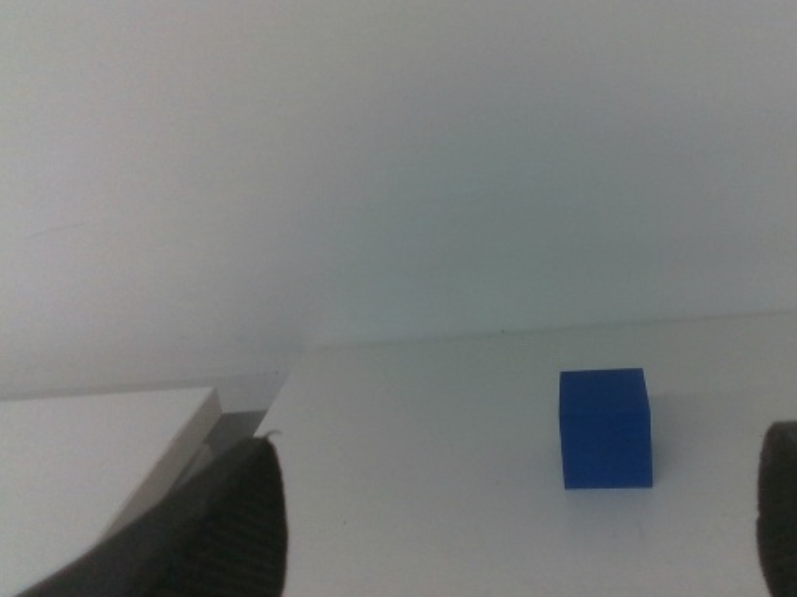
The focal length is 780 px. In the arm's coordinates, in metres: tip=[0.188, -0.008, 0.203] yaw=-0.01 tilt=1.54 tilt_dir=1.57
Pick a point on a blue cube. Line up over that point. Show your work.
Blue cube: at (605, 398)
Where the gripper would land: below the picture
Gap right in the picture: about 0.048 m
Gap up in the picture: about 0.284 m
Picture right, in the arm's axes = (cos(yaw), sin(yaw)) = (cos(-0.01), sin(-0.01)) = (1.000, -0.010)
Picture up, in the arm's axes = (-sin(yaw), cos(yaw)) = (0.010, 1.000)
Move = gap right * picture right + gap up * picture up = 0.048 * (1.000, -0.010) + 0.284 * (0.010, 1.000) = (0.051, 0.284) m
Target = tip + move = (0.188, -0.008) + (0.051, 0.284) = (0.239, 0.276) m
Distance to move = sqrt(0.051^2 + 0.284^2) = 0.289 m
Already lined up (within 0.02 m)? 0.289 >= 0.02, so no
